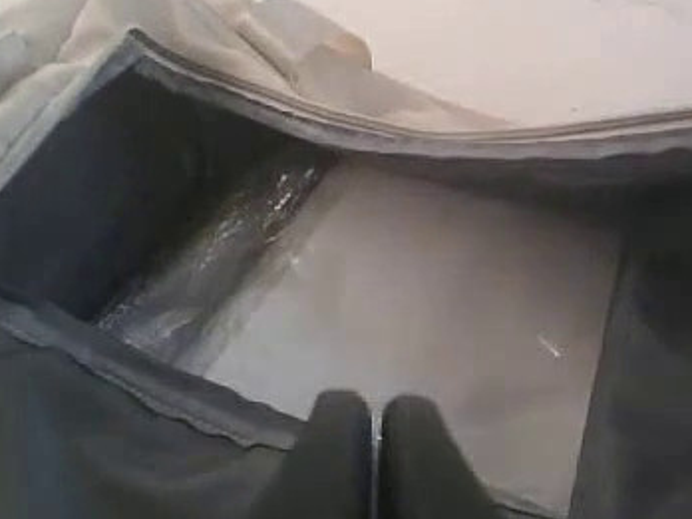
In this photo, of the surface at (327, 414) and the open bag at (398, 289), the one closer to the camera is the surface at (327, 414).
In camera coordinates, the surface at (307, 364) has a depth of 452 mm.
The distance of the open bag at (398, 289) from the surface at (424, 42) is about 263 mm.
